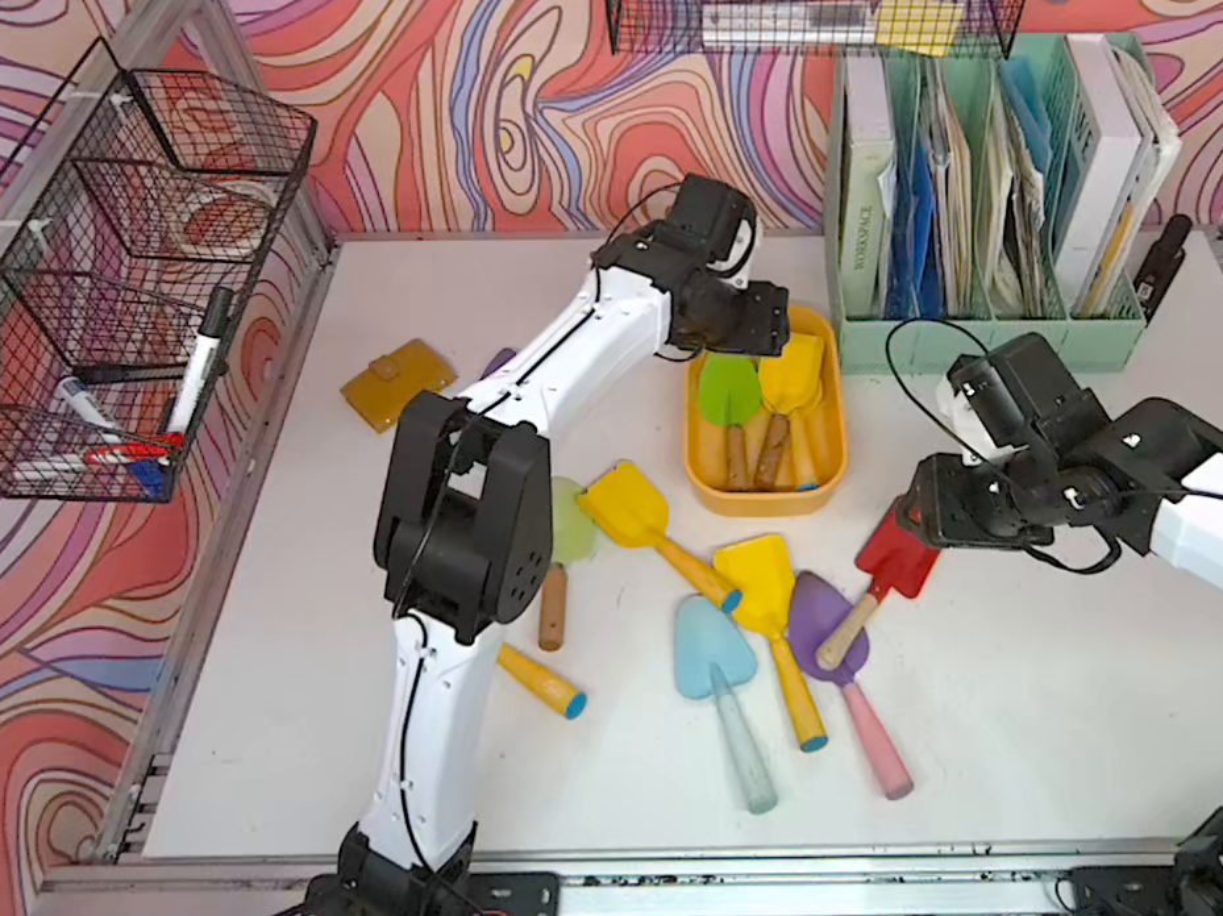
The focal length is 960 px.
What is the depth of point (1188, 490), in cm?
53.0
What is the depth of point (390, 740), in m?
0.62
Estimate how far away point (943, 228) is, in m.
1.01
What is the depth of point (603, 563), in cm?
95.5
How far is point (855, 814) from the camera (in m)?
0.81
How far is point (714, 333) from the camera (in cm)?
85.1
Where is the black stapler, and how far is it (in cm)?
(1165, 257), 117.1 cm
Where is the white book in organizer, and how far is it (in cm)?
(1123, 183), 98.5 cm
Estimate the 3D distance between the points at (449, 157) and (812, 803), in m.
0.82
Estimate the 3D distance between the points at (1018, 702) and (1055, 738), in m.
0.04
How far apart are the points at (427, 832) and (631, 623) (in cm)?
30.2
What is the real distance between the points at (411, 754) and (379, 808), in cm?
5.5
